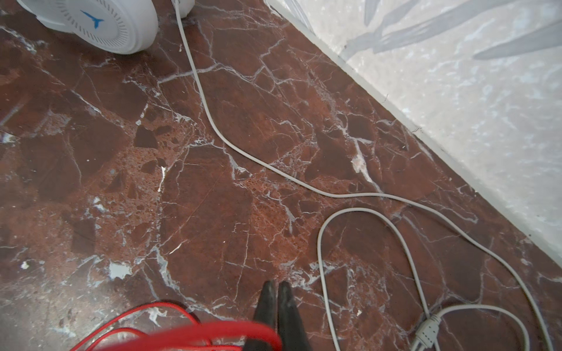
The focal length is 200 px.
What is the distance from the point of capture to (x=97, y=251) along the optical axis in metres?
0.192

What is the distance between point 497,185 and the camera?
0.307 meters

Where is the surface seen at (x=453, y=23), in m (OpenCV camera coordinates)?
(0.205, -0.164, 0.226)

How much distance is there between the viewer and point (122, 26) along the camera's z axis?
201 mm

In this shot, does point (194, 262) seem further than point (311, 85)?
No

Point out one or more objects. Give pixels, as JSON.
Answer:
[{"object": "red cable", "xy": [212, 331]}]

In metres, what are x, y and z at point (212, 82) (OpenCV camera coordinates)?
(-0.081, -0.116, 0.260)

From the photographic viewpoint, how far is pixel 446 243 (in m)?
0.261

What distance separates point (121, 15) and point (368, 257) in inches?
13.99

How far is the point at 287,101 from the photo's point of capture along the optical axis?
27.3 centimetres

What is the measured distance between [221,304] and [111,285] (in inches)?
4.11

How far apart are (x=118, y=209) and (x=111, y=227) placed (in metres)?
0.017

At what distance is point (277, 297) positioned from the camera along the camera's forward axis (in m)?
0.086

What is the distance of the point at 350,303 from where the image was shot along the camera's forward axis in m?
0.221

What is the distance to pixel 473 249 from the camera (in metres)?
0.265

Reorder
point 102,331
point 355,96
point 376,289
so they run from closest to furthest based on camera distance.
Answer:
point 102,331, point 376,289, point 355,96

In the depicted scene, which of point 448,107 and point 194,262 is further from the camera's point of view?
point 448,107

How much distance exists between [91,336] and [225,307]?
0.381 ft
